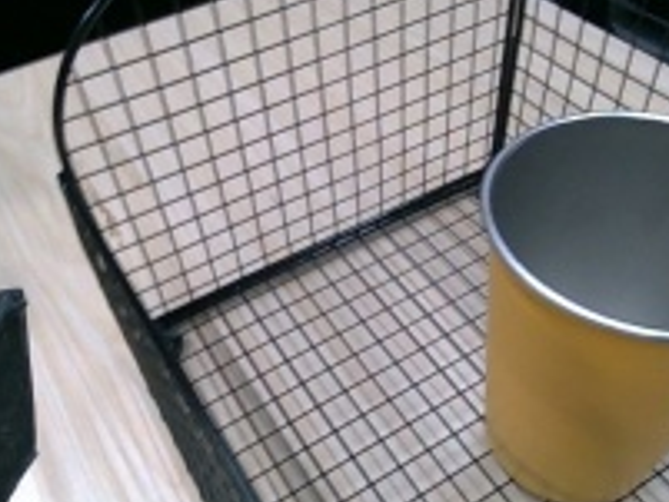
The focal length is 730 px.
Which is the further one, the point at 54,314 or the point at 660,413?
the point at 54,314

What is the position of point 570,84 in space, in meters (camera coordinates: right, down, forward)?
(0.141, -0.100, 0.445)

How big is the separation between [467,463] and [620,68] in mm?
291

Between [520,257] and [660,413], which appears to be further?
[520,257]

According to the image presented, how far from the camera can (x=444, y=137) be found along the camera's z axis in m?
0.415

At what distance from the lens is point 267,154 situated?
41.4 cm

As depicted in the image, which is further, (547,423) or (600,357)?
(547,423)

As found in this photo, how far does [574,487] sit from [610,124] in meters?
0.117

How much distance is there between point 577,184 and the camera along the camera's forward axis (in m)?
0.232

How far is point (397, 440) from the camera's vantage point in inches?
11.09

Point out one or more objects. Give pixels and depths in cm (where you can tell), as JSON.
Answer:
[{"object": "cup", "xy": [604, 364], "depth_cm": 17.8}, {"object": "basket wall", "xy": [154, 314]}]

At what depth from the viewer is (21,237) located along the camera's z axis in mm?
372

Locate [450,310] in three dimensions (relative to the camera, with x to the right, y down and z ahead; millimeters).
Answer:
(51, 27, 326)

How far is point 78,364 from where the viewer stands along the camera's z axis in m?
0.313

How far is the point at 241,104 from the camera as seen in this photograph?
1.473 ft

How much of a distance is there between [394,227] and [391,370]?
0.086m

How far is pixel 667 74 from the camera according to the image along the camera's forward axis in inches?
17.69

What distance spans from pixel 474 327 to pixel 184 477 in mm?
138
